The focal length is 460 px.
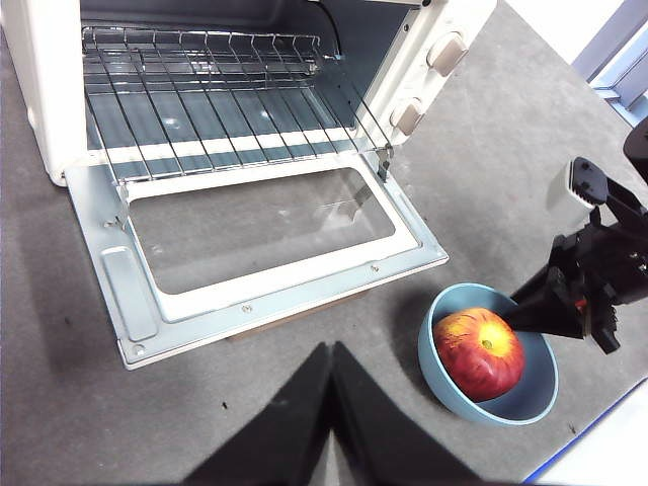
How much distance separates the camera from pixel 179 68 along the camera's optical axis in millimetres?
475

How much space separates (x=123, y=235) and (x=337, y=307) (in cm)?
18.7

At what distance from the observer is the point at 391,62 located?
1.358ft

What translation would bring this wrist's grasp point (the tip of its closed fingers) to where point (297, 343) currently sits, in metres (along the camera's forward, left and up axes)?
(0.255, 0.029, -0.053)

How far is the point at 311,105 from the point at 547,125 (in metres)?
0.464

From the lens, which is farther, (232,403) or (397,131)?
(397,131)

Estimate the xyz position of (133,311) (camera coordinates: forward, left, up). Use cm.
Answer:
(30.0, 12.9, -4.4)

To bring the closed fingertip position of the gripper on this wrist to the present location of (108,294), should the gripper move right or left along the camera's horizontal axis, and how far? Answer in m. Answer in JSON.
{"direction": "left", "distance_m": 0.146}

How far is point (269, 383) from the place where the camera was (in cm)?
35.1

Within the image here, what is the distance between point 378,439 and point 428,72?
43.0cm

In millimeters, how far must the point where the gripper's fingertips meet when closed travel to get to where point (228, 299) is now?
222

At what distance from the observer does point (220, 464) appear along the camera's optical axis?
0.072m

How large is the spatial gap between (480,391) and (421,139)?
0.361m

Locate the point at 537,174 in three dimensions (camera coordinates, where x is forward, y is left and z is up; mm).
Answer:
(673, -299, 101)

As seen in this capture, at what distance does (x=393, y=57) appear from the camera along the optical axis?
410 mm

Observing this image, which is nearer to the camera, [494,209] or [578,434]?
[578,434]

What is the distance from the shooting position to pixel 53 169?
1.107ft

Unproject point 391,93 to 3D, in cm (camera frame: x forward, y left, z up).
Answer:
(45.2, -5.9, 14.7)

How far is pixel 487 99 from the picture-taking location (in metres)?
0.748

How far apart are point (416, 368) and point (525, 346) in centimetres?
10.0

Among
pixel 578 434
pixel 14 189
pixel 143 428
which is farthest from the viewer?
pixel 578 434

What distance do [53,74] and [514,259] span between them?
48.3 cm

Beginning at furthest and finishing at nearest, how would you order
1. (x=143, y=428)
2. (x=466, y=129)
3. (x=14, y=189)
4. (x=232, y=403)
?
1. (x=466, y=129)
2. (x=14, y=189)
3. (x=232, y=403)
4. (x=143, y=428)

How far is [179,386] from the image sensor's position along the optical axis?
32.6 centimetres

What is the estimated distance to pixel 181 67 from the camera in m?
0.476

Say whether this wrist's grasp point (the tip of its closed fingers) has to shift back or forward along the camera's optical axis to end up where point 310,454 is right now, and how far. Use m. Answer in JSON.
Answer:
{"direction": "back", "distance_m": 0.035}

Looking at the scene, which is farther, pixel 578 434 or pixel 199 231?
pixel 578 434
